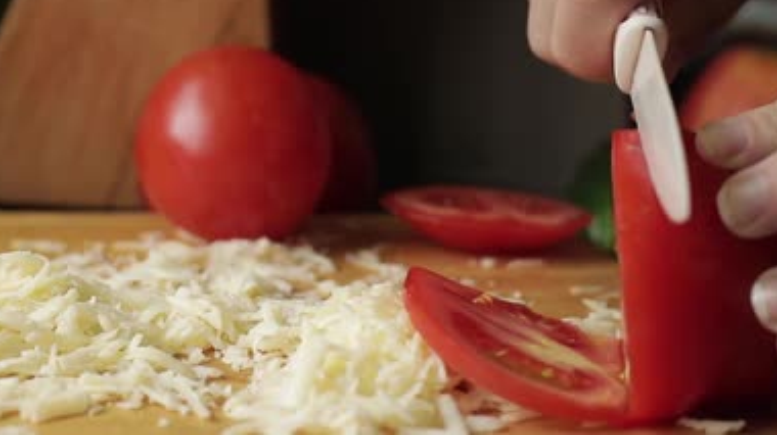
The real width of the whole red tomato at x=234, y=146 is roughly 7.0 cm.
